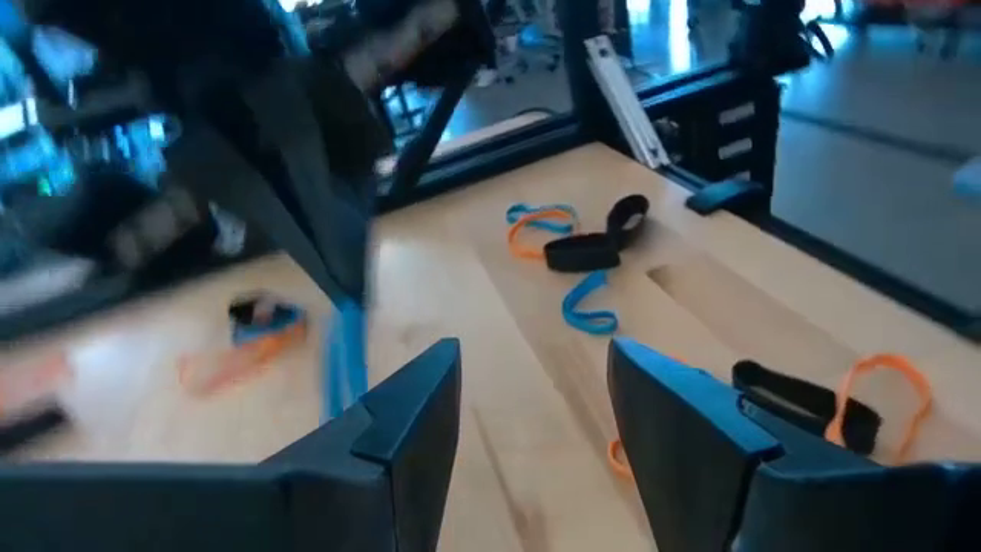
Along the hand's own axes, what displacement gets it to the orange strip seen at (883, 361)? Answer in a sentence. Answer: It's 0.167 meters right, 0.055 meters down and 0.102 meters forward in the gripper's frame.
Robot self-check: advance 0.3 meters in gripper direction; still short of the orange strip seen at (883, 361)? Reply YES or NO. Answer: NO
